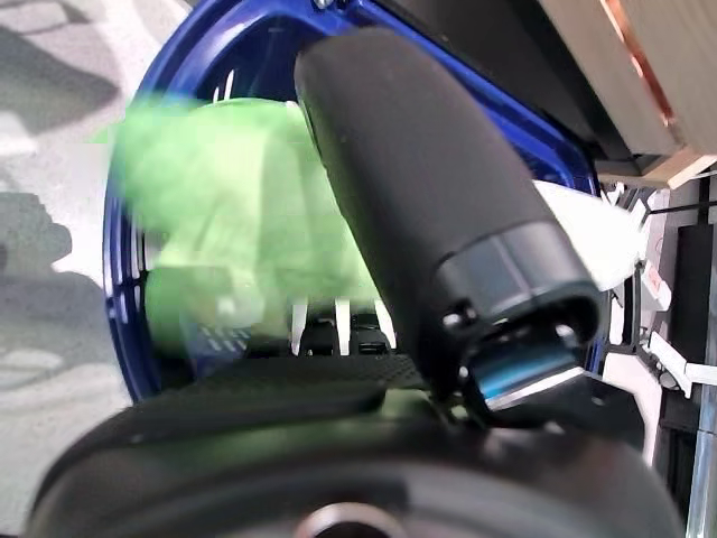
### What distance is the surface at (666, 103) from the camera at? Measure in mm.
~292 mm

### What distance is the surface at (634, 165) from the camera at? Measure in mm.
~374 mm

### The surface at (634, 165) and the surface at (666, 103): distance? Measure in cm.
~9.6 cm

